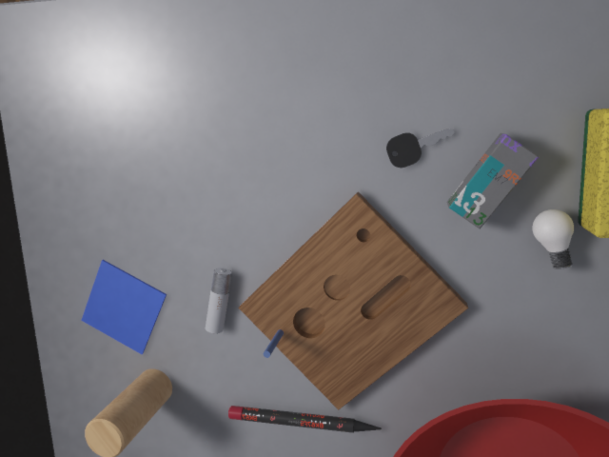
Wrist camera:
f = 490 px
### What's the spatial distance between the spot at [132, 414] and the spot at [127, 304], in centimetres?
About 9.0 cm.

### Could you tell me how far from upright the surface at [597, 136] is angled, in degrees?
About 0 degrees.

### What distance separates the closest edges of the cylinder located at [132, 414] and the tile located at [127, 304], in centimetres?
About 1.4 cm.

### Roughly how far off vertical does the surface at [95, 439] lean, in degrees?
About 90 degrees.

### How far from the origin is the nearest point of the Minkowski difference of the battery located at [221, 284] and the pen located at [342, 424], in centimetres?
About 6.7 cm.

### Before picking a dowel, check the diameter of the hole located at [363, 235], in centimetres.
About 1.0 cm.

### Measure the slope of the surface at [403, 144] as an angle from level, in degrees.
About 0 degrees.

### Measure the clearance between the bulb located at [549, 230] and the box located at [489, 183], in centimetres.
About 2.6 cm.

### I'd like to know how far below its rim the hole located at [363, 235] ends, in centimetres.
About 0.6 cm.

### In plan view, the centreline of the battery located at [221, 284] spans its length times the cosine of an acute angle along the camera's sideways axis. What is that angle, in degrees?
About 79 degrees.

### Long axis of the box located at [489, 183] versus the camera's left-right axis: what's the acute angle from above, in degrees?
About 57 degrees.

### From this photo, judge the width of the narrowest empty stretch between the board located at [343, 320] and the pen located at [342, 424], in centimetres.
About 1.0 cm.

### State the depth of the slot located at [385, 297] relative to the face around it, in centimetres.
About 0.6 cm.

